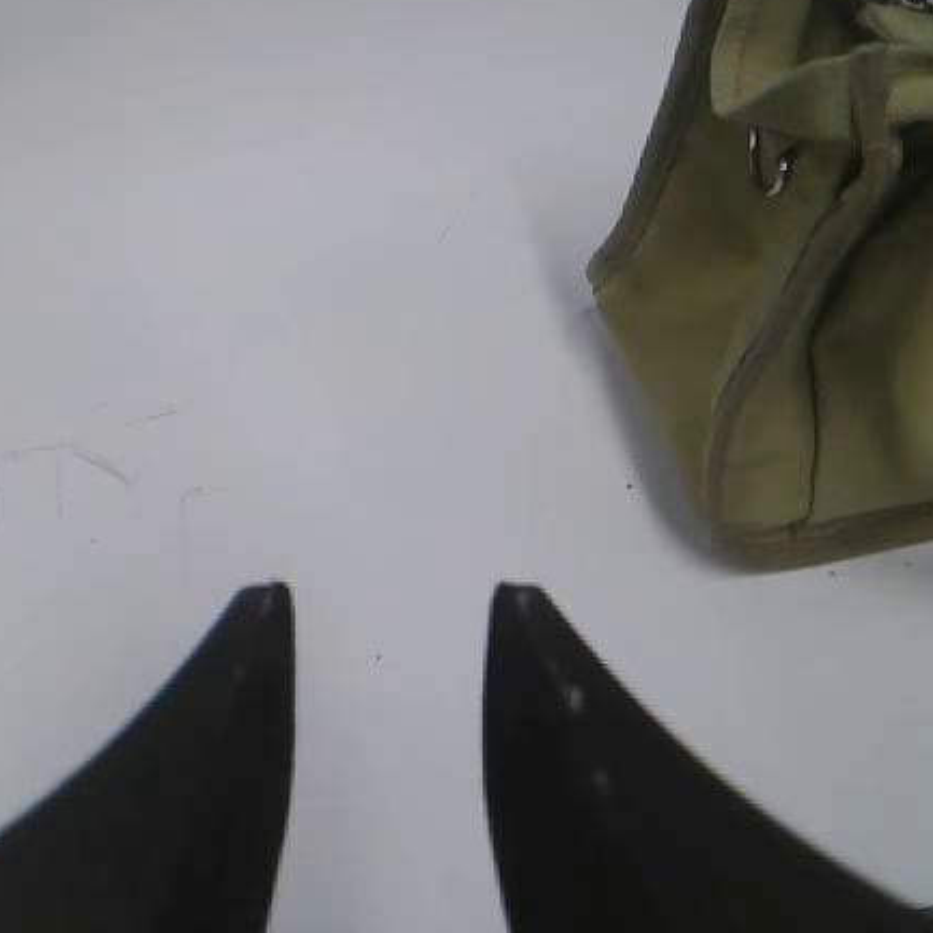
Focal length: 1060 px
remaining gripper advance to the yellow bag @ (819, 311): 20.6cm
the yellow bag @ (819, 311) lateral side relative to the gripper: Right
